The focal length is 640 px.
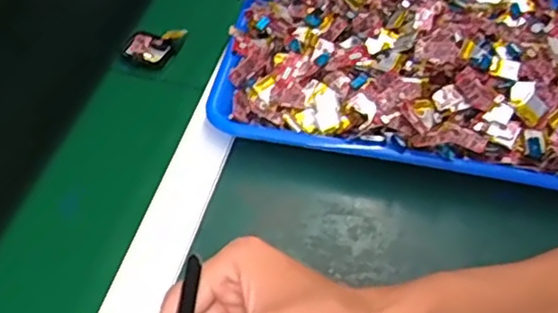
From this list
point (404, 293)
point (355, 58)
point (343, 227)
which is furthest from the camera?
point (355, 58)

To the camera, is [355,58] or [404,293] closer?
[404,293]

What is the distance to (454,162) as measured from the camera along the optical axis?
483 millimetres

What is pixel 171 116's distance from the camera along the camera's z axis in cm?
55.8

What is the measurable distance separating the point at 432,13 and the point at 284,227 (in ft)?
0.739

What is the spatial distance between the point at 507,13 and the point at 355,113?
180mm

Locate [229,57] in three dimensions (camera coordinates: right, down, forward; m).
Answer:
(-0.042, -0.084, 0.540)

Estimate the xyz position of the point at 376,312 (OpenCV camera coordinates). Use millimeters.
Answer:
(52, 83, 343)

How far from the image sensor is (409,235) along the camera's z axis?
479mm

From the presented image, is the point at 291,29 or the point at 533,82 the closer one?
the point at 533,82

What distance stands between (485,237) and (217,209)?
0.693ft

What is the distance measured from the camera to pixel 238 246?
0.365 m

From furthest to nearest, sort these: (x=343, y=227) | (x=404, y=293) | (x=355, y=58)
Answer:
(x=355, y=58) → (x=343, y=227) → (x=404, y=293)

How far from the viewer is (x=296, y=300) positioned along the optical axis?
33.4 cm

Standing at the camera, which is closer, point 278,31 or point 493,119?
point 493,119

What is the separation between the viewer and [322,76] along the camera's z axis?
535 millimetres

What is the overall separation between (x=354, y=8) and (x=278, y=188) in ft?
0.637

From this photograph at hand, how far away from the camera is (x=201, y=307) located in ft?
1.168

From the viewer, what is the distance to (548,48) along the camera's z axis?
1.734 feet

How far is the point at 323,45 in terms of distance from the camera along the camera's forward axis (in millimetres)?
539

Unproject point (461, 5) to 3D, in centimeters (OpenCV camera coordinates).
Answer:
(16.5, -13.6, 58.4)

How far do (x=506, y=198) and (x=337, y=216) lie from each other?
128mm

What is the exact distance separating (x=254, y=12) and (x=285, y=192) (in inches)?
6.48
